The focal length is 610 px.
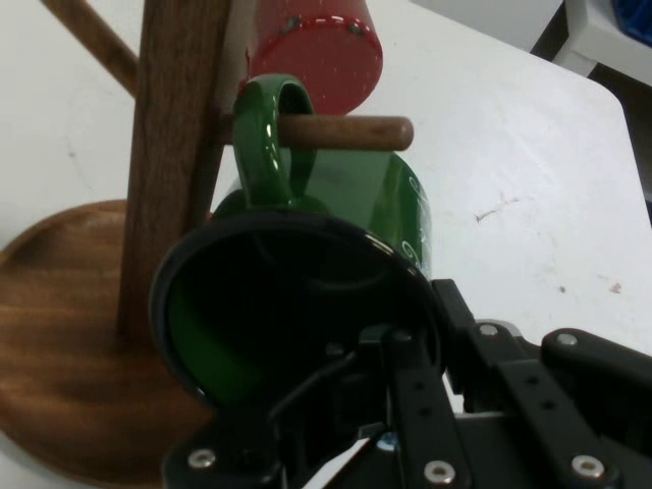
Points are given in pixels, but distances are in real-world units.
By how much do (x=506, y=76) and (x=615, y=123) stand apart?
4.64 inches

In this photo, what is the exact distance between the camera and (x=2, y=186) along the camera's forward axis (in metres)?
0.326

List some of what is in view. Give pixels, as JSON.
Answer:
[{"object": "low peg", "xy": [347, 131]}, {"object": "mug", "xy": [306, 295]}]

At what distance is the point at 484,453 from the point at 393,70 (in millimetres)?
470

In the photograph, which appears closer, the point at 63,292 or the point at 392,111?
the point at 63,292

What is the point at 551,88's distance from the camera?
2.022 feet

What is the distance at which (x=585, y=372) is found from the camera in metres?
0.140

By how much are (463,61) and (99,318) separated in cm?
44.5

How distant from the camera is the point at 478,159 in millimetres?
491

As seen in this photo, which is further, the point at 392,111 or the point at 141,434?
the point at 392,111

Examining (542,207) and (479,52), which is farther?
(479,52)

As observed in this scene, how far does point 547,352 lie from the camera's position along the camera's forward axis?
0.477 feet

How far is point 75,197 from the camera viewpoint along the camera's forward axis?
33.8 cm

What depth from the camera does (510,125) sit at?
1.773 ft

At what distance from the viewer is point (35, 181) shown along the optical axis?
0.336 meters

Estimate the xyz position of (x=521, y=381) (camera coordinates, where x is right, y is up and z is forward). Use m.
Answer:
(0.038, -0.027, 0.121)

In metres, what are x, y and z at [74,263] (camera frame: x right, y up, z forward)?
(-0.117, -0.009, 0.289)

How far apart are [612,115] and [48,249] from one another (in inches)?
21.45
